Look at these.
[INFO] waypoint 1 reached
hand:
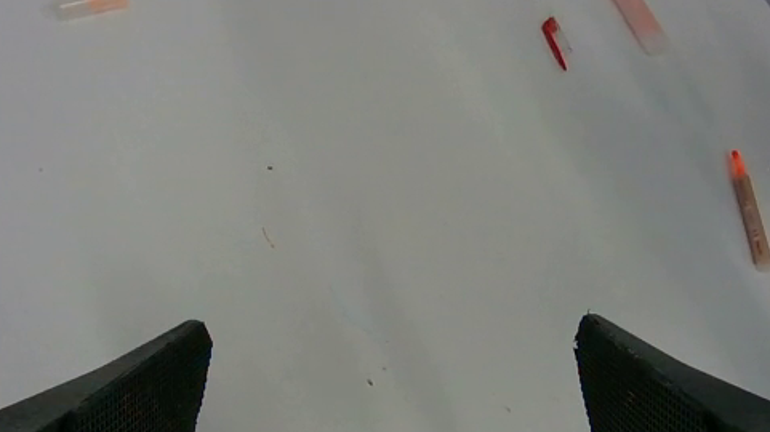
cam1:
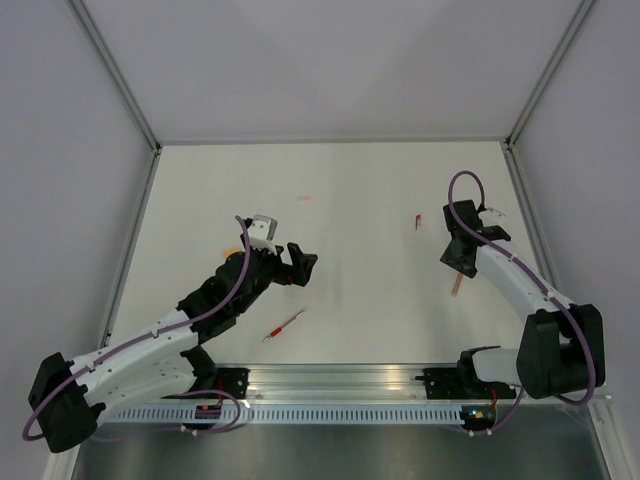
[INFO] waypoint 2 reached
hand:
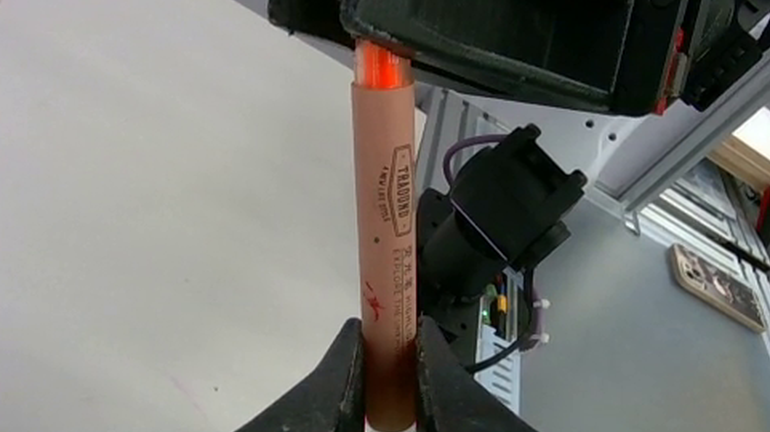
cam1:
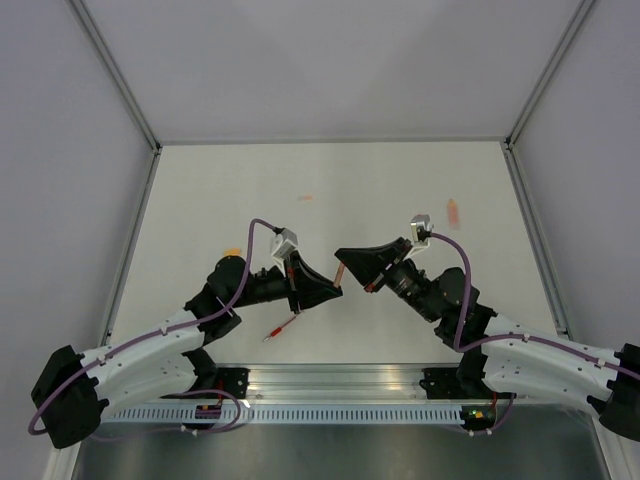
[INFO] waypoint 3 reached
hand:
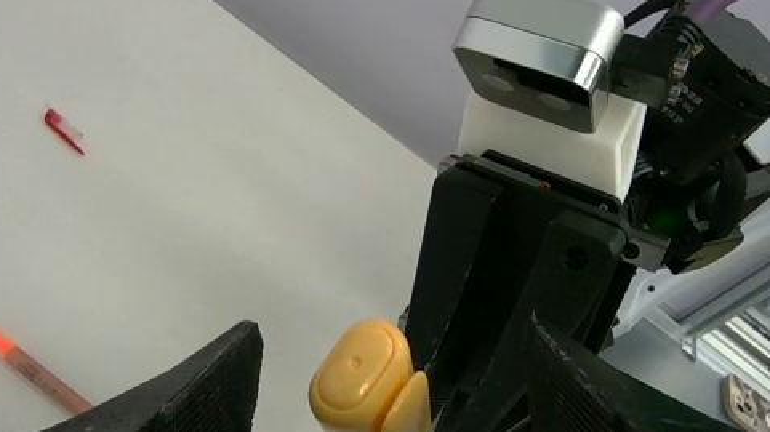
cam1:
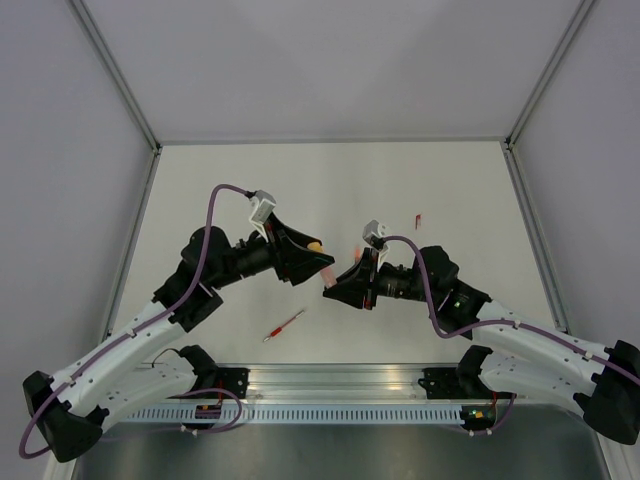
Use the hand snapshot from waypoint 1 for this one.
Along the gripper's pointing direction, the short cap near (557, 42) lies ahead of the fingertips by 36.7 centimetres.
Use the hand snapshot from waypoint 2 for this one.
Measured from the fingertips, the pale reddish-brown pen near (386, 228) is 4.3 centimetres away.
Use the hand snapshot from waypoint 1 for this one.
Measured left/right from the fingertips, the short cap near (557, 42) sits 13.2 centimetres to the right.
